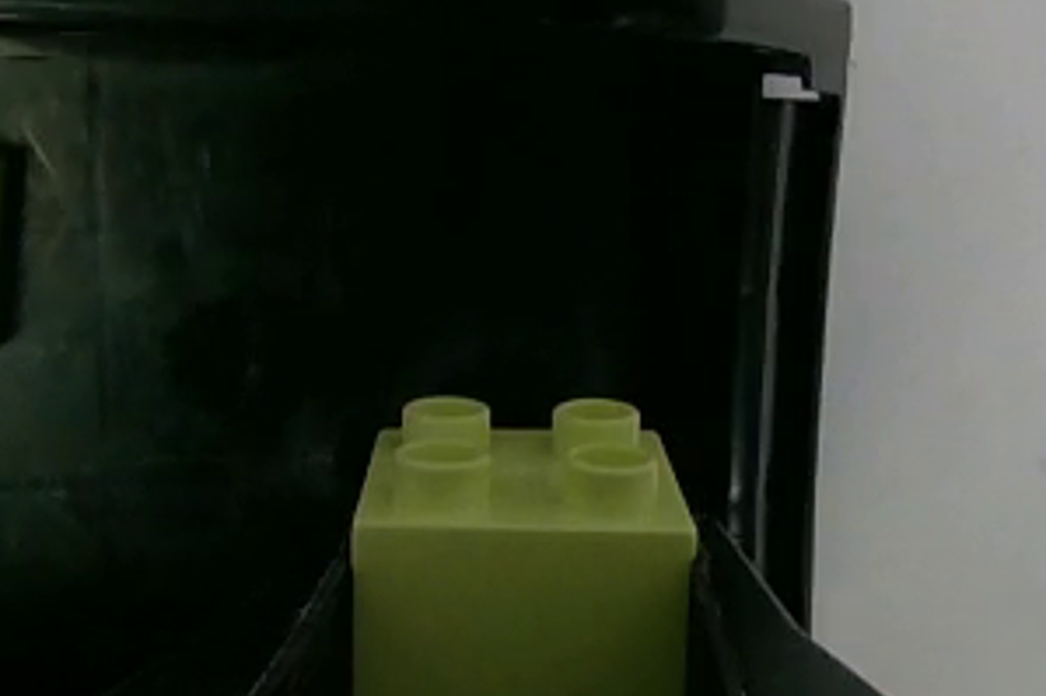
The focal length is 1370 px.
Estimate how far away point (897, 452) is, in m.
0.261
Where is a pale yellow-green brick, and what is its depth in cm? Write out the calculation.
Location: (526, 561)
Edges: (351, 561), (694, 561)
Size in pixels = 694 − 351 = 343 px
Real size ≈ 3.1 cm
Distance from the camera = focal length × real size / size in pixels = 1370 × 3.1 / 343 = 12.4 cm
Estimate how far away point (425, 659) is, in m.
0.126
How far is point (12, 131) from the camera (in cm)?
20.7
